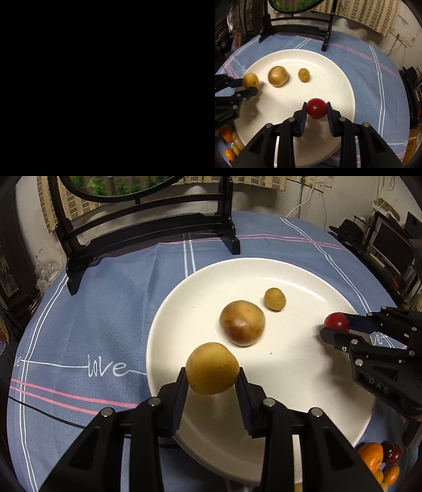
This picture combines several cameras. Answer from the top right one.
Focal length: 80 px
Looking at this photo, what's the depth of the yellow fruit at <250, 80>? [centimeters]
It's roughly 11.0 cm from the lens.
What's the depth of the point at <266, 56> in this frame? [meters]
0.173 m or so.
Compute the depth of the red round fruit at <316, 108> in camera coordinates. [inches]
It's roughly 4.0 in from the lens.
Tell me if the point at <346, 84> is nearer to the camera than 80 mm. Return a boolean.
False
